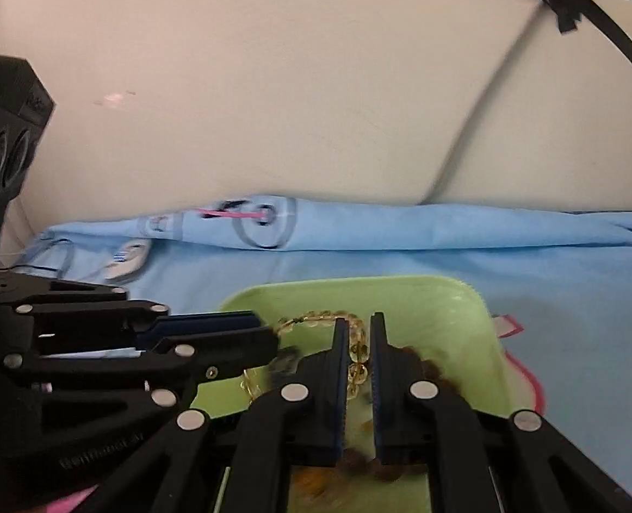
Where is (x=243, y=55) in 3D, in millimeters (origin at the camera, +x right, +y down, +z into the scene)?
(-76, -192, 275)

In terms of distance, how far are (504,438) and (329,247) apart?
0.888ft

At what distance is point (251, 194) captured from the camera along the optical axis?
1.213 feet

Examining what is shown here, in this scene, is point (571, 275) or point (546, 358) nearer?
point (546, 358)

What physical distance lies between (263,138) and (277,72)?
7.1 centimetres

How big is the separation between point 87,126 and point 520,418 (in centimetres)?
55.6

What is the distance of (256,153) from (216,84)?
88mm

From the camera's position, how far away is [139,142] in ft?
1.226

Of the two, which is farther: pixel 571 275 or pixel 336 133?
pixel 336 133

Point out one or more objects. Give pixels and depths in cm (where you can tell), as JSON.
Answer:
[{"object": "cream wall", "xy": [247, 65], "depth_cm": 28.0}, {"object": "cable", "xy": [470, 130]}]

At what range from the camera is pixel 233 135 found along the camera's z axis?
0.331m

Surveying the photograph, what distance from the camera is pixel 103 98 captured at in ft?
1.143

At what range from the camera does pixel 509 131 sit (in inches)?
9.55

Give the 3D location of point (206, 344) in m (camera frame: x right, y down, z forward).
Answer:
(-0.041, 0.033, 0.117)

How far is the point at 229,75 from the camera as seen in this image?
0.292 metres

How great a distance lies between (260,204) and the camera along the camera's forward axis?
13.65 inches

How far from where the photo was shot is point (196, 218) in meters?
0.368

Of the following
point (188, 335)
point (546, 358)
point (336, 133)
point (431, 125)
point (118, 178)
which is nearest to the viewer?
point (188, 335)
